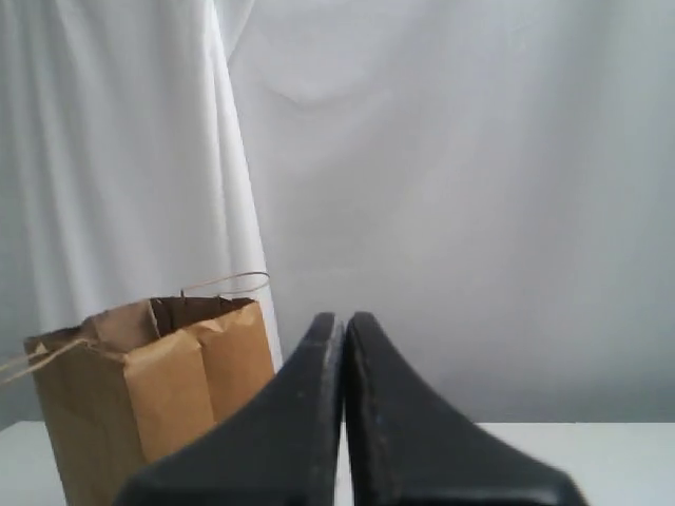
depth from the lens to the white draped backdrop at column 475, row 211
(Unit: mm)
807 millimeters
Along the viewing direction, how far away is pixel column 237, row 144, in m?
0.920 meters
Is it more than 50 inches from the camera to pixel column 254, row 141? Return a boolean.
False
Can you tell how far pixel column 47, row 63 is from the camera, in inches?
41.0 inches
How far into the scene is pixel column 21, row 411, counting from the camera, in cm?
137.7 centimeters
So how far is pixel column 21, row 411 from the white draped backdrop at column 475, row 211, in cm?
128.9 centimeters
